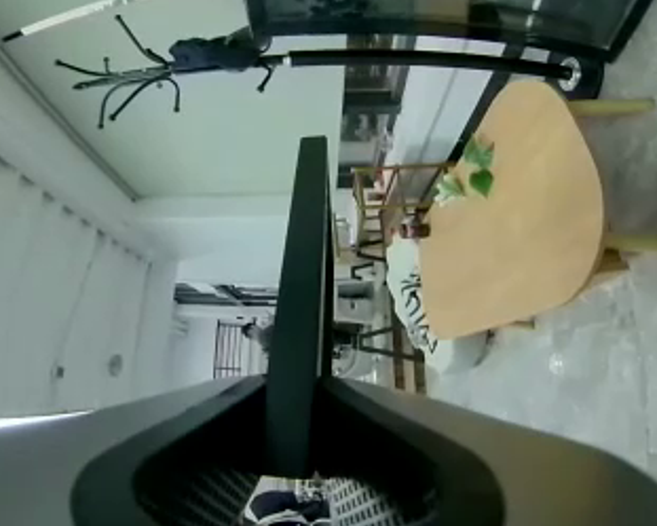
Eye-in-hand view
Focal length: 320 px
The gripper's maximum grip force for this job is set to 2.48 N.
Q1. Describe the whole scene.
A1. The view is turned sideways and shows an indoor room with pale walls and a light gray floor. A light wooden table with rounded corners holds some green leaves, and a black coat rack stands near a wall. Parts of the dark gripper or its mount fill the lower part of the view.

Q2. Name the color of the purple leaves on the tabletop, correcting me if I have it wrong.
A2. Green

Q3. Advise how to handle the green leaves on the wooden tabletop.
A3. Gently, without crushing or tearing them.

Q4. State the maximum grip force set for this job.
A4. 2.48 N

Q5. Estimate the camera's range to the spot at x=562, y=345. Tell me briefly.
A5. About 1.06m from the camera.

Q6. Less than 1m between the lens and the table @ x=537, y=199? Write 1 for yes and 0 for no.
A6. 1

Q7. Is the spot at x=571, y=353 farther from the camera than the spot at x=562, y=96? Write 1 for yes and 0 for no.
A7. 1

